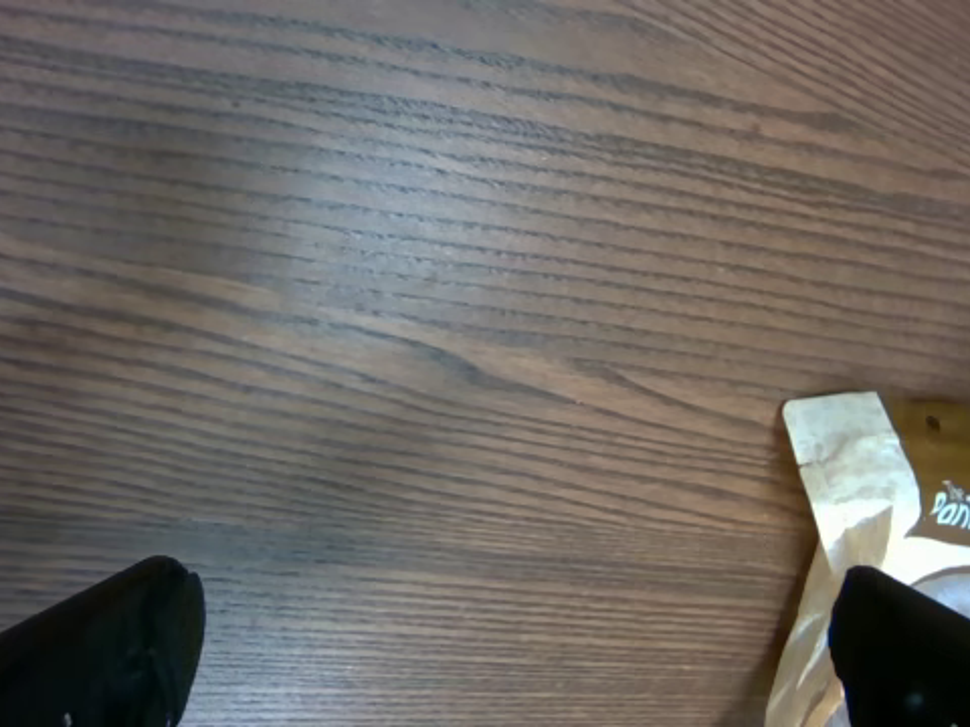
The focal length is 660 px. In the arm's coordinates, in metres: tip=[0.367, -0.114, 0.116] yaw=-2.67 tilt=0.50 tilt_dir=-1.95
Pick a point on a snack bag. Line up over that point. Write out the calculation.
Snack bag: pixel (906, 463)
Where the gripper would land: (356, 421)
Gap right in the image ≈ 0.209 m
Gap up in the image ≈ -0.024 m
Image right, in the arm's axes = (cos(yaw), sin(yaw)) = (cos(-2.67), sin(-2.67)) = (-0.891, -0.454)
Image up, in the arm's axes = (-sin(yaw), cos(yaw)) = (0.454, -0.891)
Move = gap right × image right + gap up × image up = 0.209 × (-0.891, -0.454) + (-0.024) × (0.454, -0.891) = (-0.197, -0.074) m
Target = tip + move = (0.367, -0.114) + (-0.197, -0.074) = (0.170, -0.188) m
Distance to move = √((-0.197)² + (-0.074)²) = 0.210 m
Lined up before moving (within 0.02 m)? 0.210 ≥ 0.02, so no
